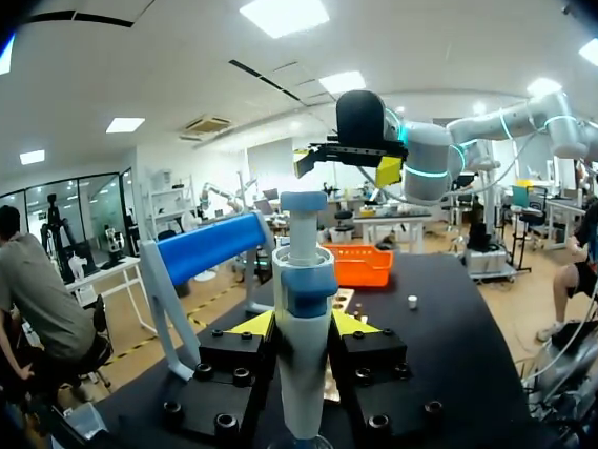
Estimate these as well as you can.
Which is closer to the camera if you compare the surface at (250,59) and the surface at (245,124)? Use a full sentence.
Comparing the surface at (250,59) and the surface at (245,124), the smaller distance from the camera belongs to the surface at (250,59).

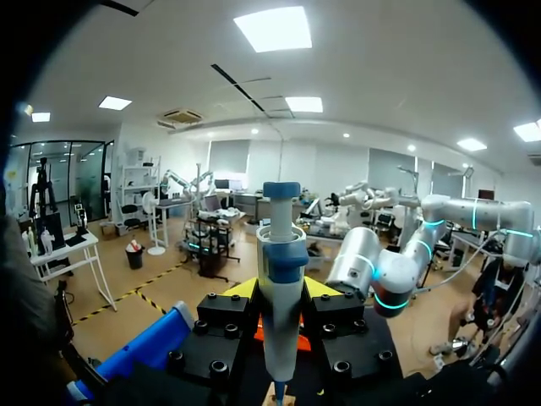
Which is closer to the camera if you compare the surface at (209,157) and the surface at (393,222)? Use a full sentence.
Comparing the surface at (209,157) and the surface at (393,222), the smaller distance from the camera belongs to the surface at (393,222).

